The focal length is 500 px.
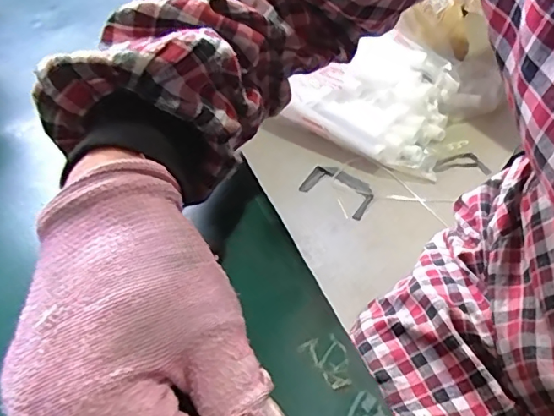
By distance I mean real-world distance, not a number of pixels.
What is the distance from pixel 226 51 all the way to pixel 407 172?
46.75 inches

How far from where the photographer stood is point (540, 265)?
31.9 centimetres

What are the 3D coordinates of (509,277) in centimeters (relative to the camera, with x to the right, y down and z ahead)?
(17.1, 5.1, 35.1)

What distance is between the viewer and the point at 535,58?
0.656 feet

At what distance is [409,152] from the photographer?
135.8cm

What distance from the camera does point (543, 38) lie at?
0.192 meters

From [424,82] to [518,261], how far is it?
1.135 m

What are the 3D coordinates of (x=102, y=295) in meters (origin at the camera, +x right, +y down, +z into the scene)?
(-0.056, 0.029, 0.176)

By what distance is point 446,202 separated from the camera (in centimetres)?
126.7

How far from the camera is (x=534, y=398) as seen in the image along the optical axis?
1.007 feet

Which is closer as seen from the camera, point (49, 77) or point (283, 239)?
point (49, 77)

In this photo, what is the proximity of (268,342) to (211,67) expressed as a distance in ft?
0.430

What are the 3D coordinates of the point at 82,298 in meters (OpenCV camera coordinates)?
(-0.063, 0.029, 0.178)

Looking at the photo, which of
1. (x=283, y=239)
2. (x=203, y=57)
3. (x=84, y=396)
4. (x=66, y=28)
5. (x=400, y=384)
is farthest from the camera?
(x=66, y=28)

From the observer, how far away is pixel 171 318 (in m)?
0.181

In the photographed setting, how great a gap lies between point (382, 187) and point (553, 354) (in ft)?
3.430

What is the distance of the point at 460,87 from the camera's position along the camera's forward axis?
57.70 inches

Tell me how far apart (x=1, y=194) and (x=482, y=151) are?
1.266 meters

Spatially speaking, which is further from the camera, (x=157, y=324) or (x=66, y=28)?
(x=66, y=28)

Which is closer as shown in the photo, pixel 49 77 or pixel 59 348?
pixel 59 348

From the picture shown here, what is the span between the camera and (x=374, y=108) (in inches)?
52.51

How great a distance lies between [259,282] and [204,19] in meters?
0.138

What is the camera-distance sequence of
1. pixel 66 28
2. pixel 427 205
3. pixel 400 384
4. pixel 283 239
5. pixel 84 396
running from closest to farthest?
pixel 84 396 → pixel 283 239 → pixel 400 384 → pixel 66 28 → pixel 427 205
